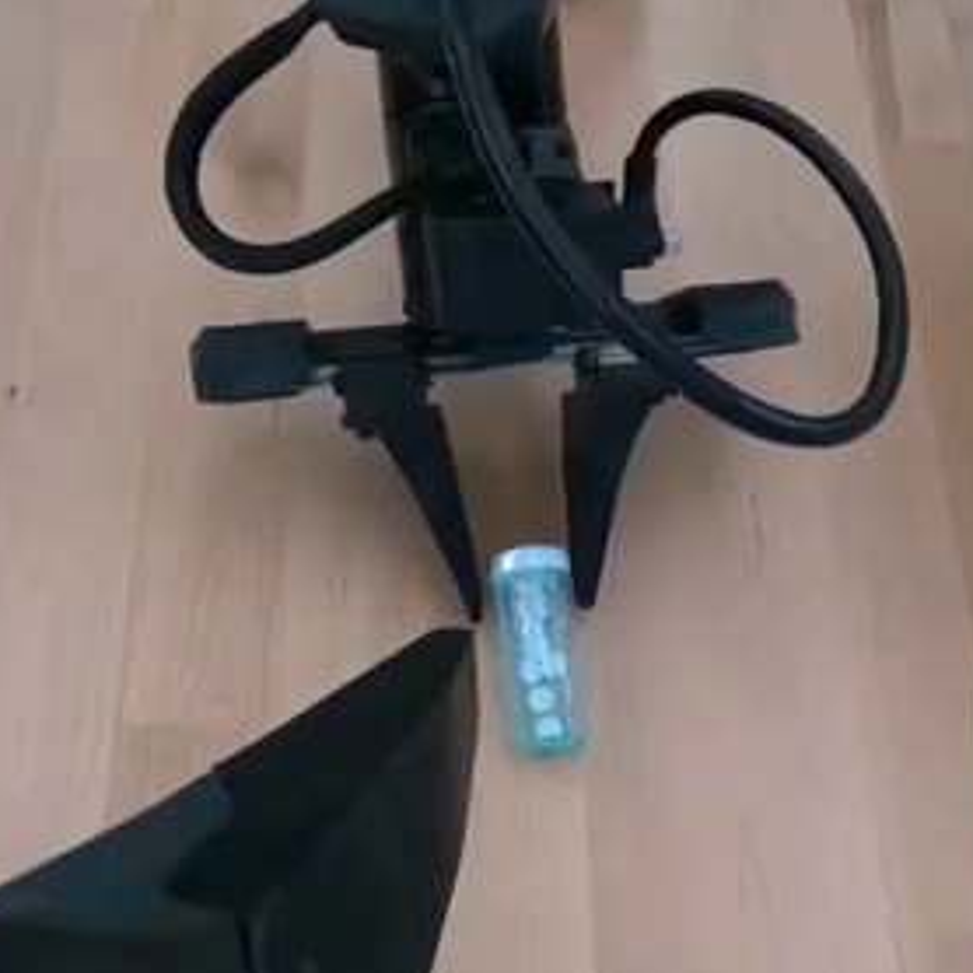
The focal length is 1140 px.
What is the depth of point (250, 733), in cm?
34.8
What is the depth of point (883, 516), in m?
0.413
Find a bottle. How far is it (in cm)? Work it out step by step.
Pixel: (530, 565)
Edge pixels: (529, 546), (548, 756)
Apparent size = sqrt((548 - 529)^2 + (756 - 546)^2) = 211 px
Real size ≈ 6.5 cm
Depth = focal length * real size / apparent size = 1140 * 6.5 / 211 = 35.1 cm
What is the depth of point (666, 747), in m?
0.366
